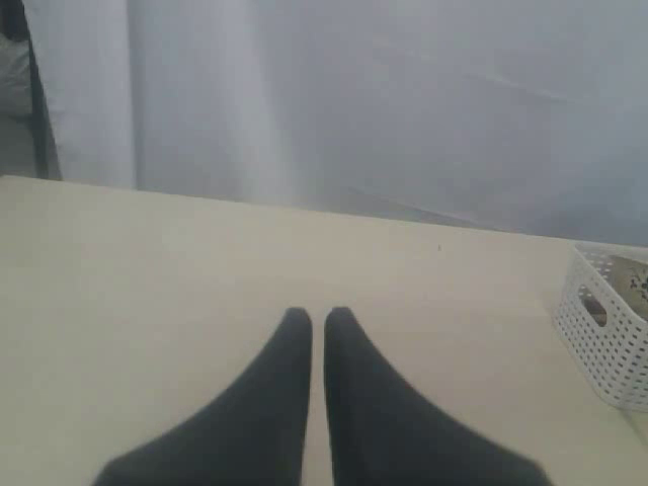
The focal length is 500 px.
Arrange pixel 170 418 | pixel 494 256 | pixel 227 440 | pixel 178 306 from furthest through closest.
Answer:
pixel 494 256 → pixel 178 306 → pixel 170 418 → pixel 227 440

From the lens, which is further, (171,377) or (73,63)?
(73,63)

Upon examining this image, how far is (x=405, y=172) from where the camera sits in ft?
2.427

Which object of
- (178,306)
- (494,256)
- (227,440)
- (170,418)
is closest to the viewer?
(227,440)

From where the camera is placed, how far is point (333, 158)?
0.730 meters

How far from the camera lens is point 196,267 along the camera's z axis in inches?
21.29

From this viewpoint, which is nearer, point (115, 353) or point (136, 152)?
point (115, 353)

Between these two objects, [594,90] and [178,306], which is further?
[594,90]

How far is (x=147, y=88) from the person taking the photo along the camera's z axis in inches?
26.86

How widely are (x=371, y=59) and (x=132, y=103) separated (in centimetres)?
33.3

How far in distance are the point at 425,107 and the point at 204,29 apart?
1.020ft

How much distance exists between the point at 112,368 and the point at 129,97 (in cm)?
41.5

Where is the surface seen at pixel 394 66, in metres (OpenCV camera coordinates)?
(0.096, -0.204, 0.662)

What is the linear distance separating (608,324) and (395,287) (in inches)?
8.14

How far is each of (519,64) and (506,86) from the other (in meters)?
0.031

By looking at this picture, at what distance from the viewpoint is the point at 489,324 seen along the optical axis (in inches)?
20.66

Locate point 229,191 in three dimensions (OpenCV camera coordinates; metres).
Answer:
(-0.142, -0.044, 0.760)

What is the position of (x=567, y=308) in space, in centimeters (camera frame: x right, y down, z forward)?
(24.8, 8.9, 50.8)

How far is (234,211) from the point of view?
2.205 feet

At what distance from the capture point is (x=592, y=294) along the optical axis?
0.468m

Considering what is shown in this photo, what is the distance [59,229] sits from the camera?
571 millimetres

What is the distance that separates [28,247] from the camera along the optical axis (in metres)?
0.532

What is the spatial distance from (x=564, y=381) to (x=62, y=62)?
70.1 cm
